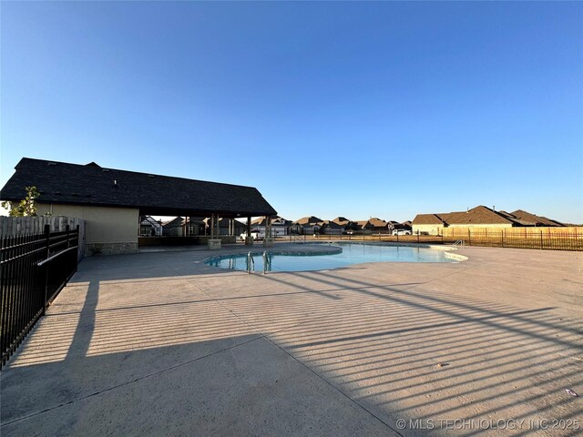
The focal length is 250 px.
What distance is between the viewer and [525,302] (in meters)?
5.70

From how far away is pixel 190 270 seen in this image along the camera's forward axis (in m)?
9.53

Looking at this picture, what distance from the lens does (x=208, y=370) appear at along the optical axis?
2883 millimetres

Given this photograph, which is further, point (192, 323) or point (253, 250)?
point (253, 250)

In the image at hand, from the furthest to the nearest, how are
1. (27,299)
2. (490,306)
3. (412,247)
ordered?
(412,247) → (490,306) → (27,299)

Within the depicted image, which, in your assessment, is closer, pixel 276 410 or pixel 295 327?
pixel 276 410

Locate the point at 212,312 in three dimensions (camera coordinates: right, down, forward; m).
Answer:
(-1.54, 1.85, 4.87)

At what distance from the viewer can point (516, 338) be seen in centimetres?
383

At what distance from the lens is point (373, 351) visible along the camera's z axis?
3369 millimetres

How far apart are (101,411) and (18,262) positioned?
9.33ft

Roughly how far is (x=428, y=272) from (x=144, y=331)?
31.4 feet

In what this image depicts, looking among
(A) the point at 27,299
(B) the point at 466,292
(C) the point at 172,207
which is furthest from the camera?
(C) the point at 172,207

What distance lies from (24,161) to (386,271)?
20.9 meters

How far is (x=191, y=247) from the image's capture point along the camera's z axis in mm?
20766

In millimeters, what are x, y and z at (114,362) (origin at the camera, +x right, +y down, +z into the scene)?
(-2177, 1774, 3057)

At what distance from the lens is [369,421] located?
2129 millimetres

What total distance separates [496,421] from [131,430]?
3099 mm

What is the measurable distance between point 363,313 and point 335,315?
1.90 ft

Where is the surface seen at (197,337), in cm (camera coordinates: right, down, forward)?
(-144, 182, 380)

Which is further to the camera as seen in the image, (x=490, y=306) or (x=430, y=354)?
(x=490, y=306)

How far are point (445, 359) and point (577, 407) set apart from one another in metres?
1.11

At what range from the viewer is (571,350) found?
136 inches

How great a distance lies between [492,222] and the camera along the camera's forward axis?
43.6 meters
